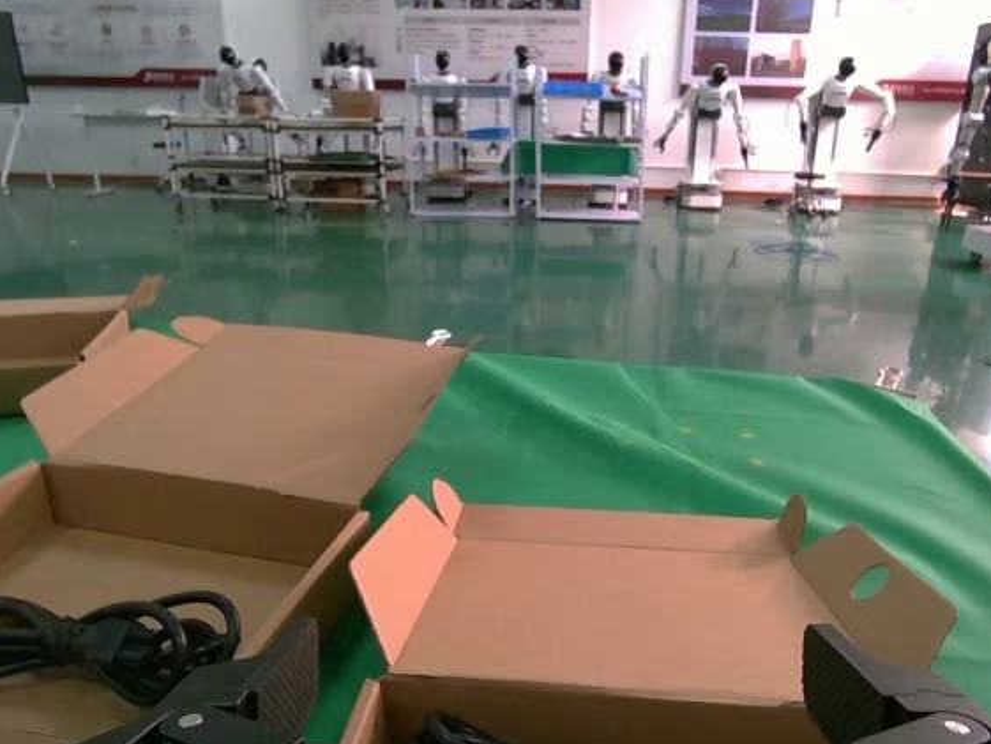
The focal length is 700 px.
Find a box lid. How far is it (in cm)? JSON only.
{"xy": [306, 414], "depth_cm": 52.9}
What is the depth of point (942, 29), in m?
5.42
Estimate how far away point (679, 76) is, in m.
5.87
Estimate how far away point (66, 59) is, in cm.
622.8
